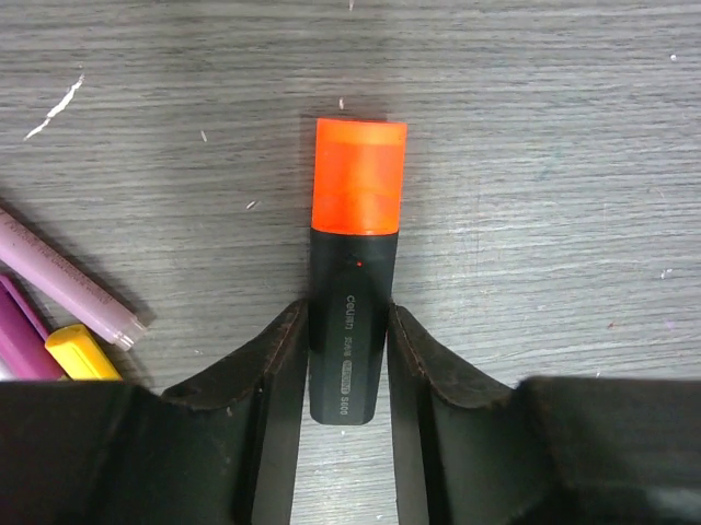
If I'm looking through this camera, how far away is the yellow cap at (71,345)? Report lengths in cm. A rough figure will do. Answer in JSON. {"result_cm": 13}
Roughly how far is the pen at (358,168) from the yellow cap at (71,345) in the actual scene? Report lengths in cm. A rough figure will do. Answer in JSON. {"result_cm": 11}
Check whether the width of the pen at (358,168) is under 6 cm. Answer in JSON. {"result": true}
